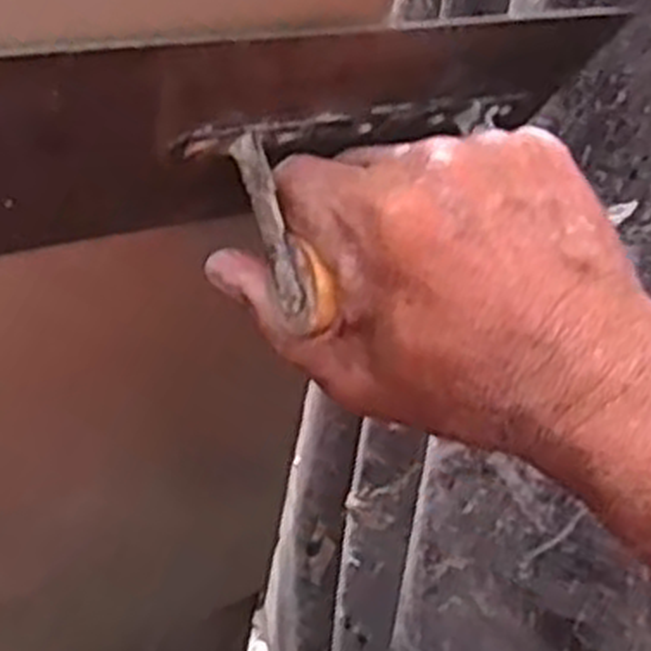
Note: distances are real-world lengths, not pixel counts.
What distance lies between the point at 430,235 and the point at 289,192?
4.8cm

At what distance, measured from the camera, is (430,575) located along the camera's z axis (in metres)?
0.971

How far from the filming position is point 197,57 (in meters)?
0.276

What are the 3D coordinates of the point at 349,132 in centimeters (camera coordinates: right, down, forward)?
(0.8, -6.5, 34.5)

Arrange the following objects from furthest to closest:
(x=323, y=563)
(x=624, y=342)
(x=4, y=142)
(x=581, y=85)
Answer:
(x=323, y=563) → (x=581, y=85) → (x=624, y=342) → (x=4, y=142)

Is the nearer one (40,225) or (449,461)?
(40,225)

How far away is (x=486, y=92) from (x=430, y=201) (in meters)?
0.099

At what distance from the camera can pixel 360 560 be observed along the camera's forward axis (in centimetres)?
125.6

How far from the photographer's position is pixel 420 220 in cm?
28.5

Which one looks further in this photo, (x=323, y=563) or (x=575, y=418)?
(x=323, y=563)

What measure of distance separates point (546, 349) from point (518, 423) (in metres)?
0.023

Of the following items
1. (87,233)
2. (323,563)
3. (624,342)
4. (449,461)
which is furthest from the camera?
(323,563)

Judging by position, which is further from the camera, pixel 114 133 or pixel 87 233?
pixel 87 233

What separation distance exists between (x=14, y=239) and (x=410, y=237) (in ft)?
0.414

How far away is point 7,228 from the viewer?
0.311 metres

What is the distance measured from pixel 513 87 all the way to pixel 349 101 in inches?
2.89

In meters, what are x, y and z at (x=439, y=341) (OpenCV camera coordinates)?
(0.031, 0.004, 0.295)

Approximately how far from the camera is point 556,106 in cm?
58.0

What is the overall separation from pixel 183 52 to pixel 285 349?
10.4cm

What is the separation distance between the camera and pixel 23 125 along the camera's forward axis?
26.8 centimetres

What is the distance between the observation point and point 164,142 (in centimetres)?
30.6

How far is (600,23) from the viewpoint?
363 millimetres

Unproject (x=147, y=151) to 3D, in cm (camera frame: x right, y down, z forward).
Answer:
(-5.4, -5.3, 30.6)
